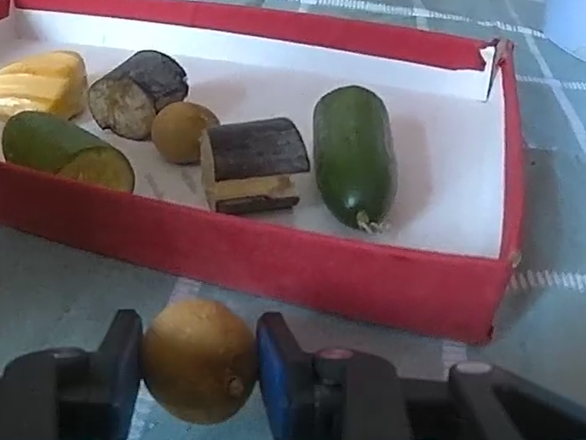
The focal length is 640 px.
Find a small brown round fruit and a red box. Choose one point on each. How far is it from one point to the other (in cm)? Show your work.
Small brown round fruit: pixel (198, 352), depth ≈ 12.5 cm
Red box: pixel (448, 90), depth ≈ 32.6 cm
Gap across the image ≈ 15.8 cm
Depth gap = 32.6 − 12.5 = 20.1 cm
Distance = √(gap across the image² + depth gap²) = √(15.8² + 20.1²) = 25.6 cm
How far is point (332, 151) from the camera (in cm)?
23.6
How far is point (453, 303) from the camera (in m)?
0.178
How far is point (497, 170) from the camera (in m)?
0.260
